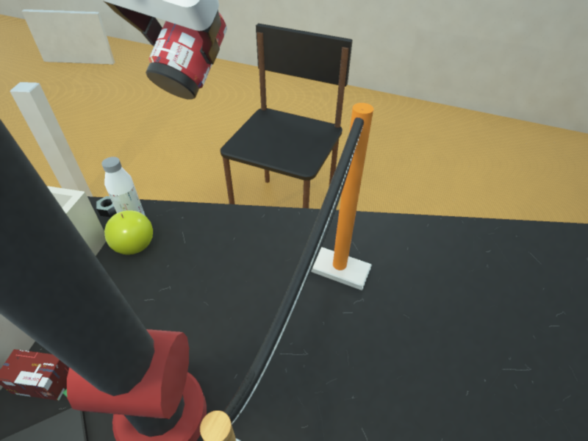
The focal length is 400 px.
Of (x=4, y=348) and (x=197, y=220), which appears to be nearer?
(x=4, y=348)

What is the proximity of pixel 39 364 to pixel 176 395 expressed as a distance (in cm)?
24.0

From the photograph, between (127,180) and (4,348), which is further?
(127,180)

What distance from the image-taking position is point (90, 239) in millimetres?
705

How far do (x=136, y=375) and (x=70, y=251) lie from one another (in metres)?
0.176

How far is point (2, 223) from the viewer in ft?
0.650

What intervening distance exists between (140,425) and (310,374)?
0.772 ft

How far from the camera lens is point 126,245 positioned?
68.7cm

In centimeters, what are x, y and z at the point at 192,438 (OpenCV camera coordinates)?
(-12.7, 27.4, 49.7)

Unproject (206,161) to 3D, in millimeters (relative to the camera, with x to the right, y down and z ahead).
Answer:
(-531, -358, 2389)

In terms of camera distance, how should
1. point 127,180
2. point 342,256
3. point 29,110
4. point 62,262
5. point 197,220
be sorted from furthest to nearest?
point 29,110 → point 197,220 → point 127,180 → point 342,256 → point 62,262

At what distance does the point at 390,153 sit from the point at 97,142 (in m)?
1.857

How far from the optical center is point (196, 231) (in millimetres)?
773

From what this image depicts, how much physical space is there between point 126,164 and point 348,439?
222.3 cm

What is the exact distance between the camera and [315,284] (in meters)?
0.689

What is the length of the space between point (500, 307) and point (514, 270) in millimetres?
96

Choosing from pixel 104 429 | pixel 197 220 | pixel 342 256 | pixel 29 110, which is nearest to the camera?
pixel 104 429

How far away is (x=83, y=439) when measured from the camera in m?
0.503

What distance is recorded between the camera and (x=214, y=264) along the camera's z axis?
0.718 m

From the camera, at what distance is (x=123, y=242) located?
683 millimetres

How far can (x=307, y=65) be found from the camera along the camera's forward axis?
5.556ft

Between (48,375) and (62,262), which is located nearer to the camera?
(62,262)

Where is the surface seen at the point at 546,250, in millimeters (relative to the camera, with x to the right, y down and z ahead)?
(479, 56, 750)
